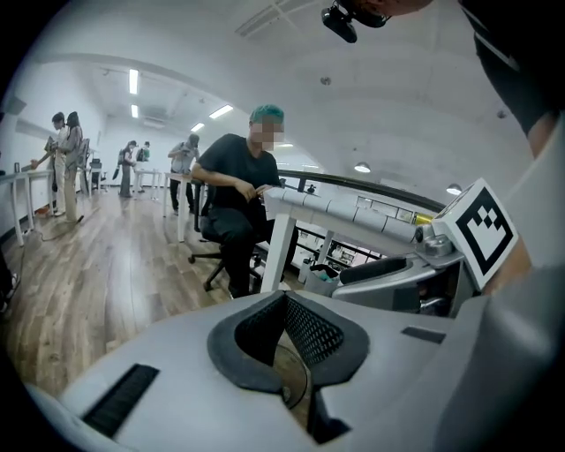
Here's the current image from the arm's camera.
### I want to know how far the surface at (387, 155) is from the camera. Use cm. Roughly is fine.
around 398 cm

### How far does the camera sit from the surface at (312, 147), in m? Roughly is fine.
around 3.89 m

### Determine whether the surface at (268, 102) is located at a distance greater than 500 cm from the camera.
no

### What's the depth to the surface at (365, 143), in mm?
around 3917 mm

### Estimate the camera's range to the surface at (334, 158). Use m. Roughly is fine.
around 5.09 m

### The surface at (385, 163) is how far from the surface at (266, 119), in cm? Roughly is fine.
around 617 cm

